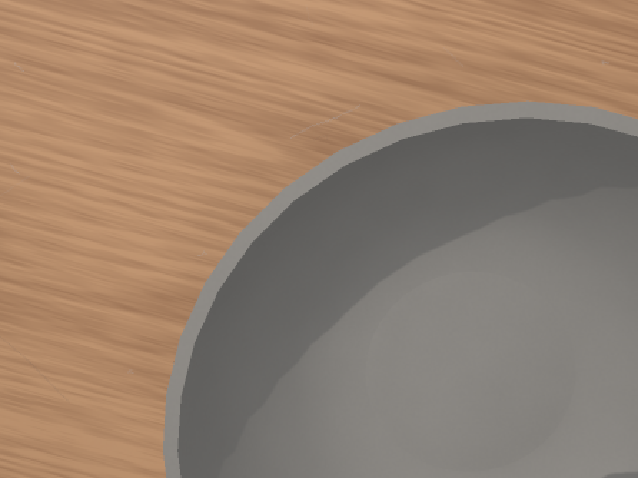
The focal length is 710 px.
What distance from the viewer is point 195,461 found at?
5.91 inches

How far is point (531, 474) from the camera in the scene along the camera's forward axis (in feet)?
0.62

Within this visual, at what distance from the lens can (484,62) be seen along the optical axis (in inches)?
7.00

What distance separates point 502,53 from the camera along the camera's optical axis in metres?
0.18

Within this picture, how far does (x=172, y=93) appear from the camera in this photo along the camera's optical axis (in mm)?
182

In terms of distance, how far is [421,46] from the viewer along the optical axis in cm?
17.8

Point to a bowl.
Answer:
[514,381]

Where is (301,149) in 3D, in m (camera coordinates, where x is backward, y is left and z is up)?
(-0.183, 0.005, 0.023)

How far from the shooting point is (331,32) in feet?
0.58

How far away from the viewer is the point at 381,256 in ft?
0.59
